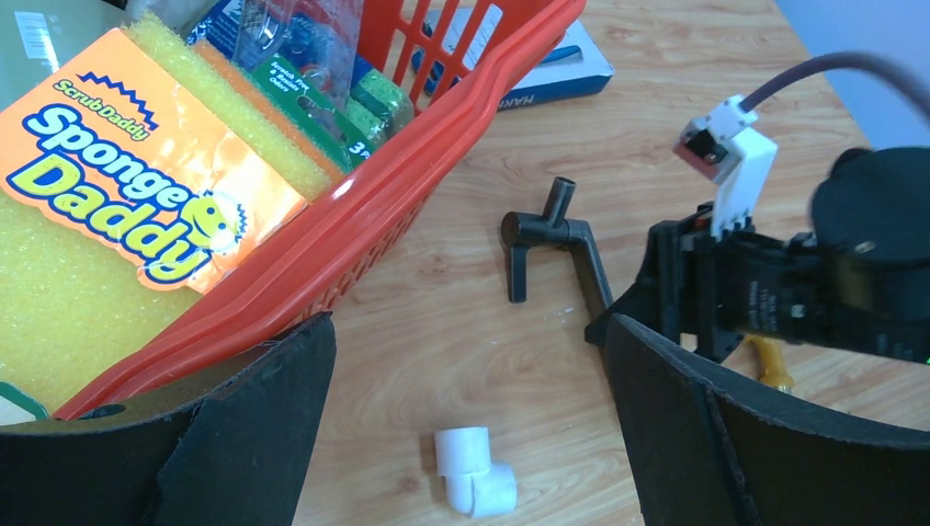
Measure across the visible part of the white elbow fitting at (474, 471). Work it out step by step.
True span ≈ 4.7 cm
Edge pixels: (440, 476), (509, 468)
Span in the image = √((509 - 440)² + (476 - 468)²) = 69 px
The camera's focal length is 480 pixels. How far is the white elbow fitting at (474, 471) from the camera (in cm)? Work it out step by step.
Depth = focal length × true span / span in the image = 480 × 4.7 / 69 = 32.7 cm
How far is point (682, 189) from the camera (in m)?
0.529
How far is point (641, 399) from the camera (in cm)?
11.8
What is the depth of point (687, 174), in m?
0.540
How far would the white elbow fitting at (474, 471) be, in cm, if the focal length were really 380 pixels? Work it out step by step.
Depth = focal length × true span / span in the image = 380 × 4.7 / 69 = 25.9 cm
